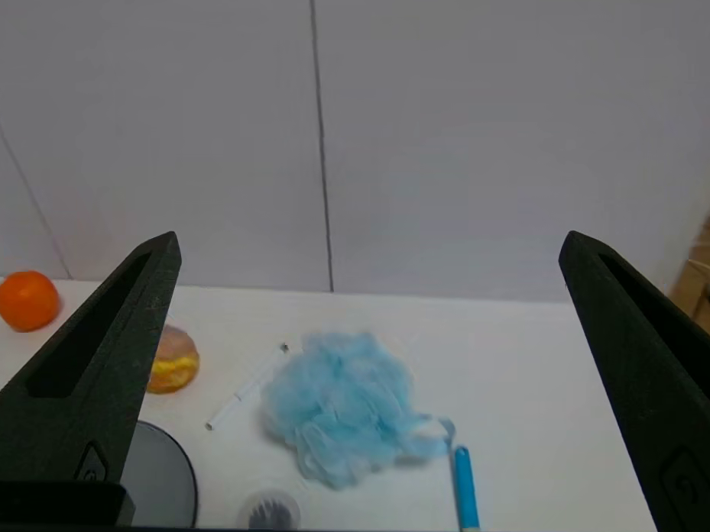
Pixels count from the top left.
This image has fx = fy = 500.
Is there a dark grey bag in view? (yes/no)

no

Point to the pouf, then give the depth in cm.

(345,407), 48.4 cm

